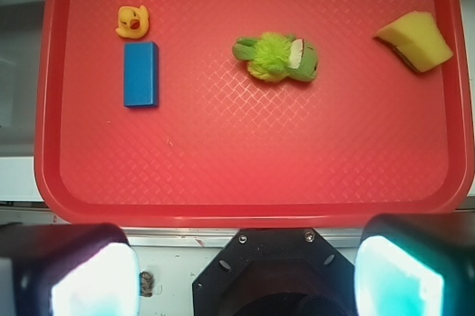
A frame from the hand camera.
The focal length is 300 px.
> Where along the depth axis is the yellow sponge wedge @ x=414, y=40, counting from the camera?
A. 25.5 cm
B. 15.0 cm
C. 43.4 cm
A. 25.5 cm
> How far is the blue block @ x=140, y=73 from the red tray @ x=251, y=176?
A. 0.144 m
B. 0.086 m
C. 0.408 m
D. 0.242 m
A. 0.144 m
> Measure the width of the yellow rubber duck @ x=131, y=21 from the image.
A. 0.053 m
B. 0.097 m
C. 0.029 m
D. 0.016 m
C. 0.029 m
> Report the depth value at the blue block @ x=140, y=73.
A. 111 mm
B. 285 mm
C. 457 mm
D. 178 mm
B. 285 mm
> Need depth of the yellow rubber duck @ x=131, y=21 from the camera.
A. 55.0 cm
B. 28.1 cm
B. 28.1 cm
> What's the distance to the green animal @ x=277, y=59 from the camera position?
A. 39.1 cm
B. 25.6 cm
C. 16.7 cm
B. 25.6 cm
